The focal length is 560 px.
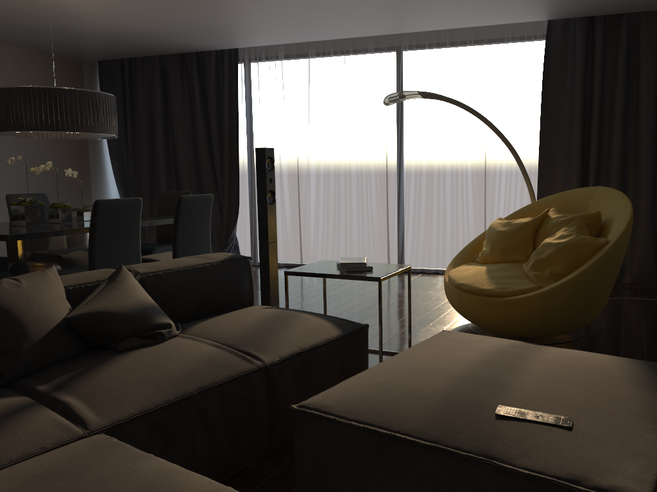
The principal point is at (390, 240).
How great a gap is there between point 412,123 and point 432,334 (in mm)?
2959

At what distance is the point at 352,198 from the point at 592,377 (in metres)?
4.81

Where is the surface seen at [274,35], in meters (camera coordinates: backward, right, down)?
(-5.65, -1.16, -2.05)

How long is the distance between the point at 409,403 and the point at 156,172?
6.24 metres

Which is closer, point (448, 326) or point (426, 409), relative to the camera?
point (426, 409)

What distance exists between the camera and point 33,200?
401cm

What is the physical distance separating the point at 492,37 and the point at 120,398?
518 centimetres

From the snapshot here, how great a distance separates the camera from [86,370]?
6.24ft

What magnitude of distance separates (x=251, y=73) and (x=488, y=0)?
3202 millimetres

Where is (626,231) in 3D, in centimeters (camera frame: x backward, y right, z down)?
(-337, 141, -5)

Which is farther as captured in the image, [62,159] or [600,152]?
[62,159]

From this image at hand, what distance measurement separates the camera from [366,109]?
625 cm

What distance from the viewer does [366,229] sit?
648 centimetres

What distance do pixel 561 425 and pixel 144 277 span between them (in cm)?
195

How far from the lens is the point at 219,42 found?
233 inches

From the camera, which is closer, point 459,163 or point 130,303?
point 130,303

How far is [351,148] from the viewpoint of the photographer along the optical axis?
20.9ft

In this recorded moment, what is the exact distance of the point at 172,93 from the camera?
6.77 metres

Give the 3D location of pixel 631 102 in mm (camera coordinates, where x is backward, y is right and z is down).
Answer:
(-5254, 2240, -1289)

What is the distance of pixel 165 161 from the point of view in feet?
22.6

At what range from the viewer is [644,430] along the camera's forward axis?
153 centimetres

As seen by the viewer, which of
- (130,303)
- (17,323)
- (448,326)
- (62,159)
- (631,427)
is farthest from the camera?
(62,159)

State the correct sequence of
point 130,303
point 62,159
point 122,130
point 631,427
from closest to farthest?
point 631,427 < point 130,303 < point 62,159 < point 122,130
